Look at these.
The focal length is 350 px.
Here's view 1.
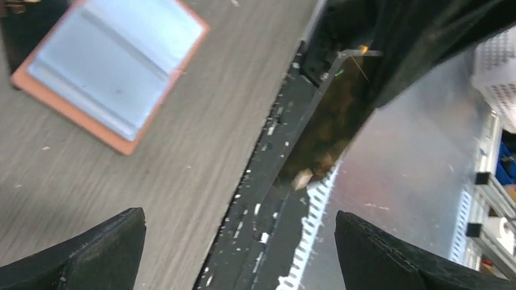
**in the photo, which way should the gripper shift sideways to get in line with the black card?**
Left.

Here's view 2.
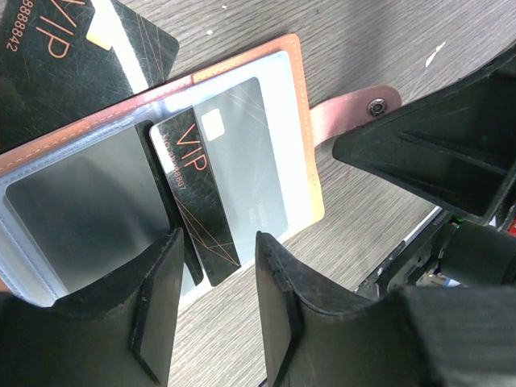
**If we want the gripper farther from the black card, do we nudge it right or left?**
Right.

